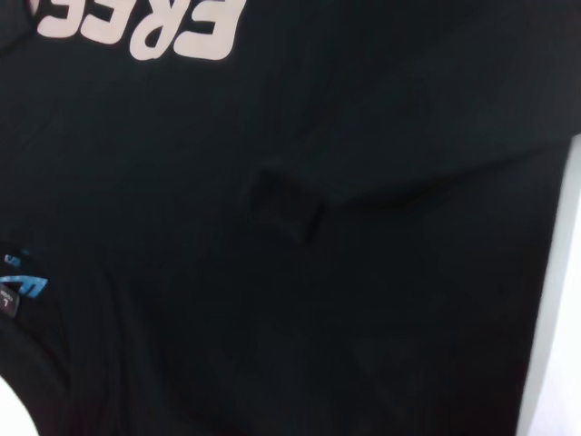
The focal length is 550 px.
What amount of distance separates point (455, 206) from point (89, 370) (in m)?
0.189

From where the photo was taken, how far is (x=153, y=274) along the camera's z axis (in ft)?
0.882

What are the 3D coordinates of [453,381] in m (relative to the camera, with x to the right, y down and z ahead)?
(0.057, 0.059, 0.202)

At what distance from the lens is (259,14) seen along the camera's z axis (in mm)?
280

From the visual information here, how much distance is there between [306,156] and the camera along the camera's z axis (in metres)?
0.247

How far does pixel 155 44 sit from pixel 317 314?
7.00 inches

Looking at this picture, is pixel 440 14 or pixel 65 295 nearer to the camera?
pixel 440 14

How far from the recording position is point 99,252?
0.286 meters

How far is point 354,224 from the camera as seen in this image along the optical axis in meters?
0.231

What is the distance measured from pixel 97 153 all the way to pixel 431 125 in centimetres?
18.2

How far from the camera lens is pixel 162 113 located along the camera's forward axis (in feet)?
0.954

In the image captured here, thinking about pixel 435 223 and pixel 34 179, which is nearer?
pixel 435 223

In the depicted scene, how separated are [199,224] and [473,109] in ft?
0.438

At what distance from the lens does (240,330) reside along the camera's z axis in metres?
0.243

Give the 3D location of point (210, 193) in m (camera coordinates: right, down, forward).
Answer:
(-0.042, -0.012, 0.266)

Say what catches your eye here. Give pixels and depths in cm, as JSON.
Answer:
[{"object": "label", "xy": [18, 282], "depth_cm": 30.6}, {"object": "folded cuff", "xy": [282, 204], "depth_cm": 24.7}, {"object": "shirt", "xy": [363, 301], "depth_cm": 22.2}]

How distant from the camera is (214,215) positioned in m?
0.262
